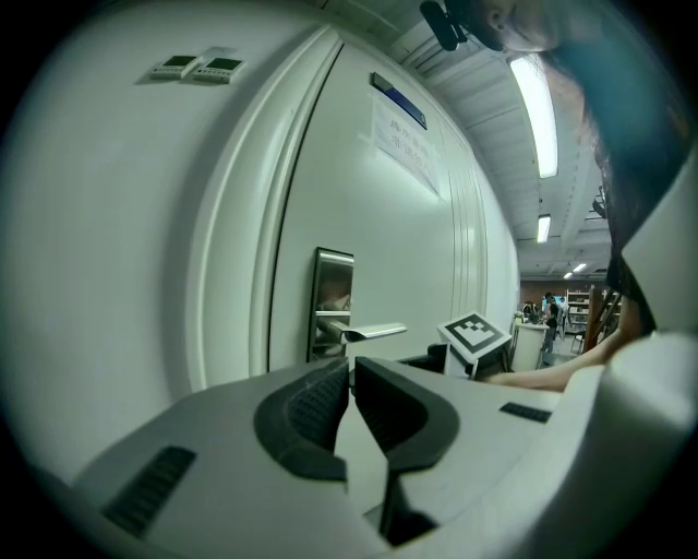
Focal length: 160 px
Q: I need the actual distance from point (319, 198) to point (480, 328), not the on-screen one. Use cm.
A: roughly 30.0 centimetres
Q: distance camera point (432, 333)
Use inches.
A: roughly 17.7 inches
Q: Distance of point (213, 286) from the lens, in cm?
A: roughly 16.5 centimetres
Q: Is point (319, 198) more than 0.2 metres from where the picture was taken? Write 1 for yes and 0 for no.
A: 1
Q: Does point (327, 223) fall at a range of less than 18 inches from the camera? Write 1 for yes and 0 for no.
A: 1
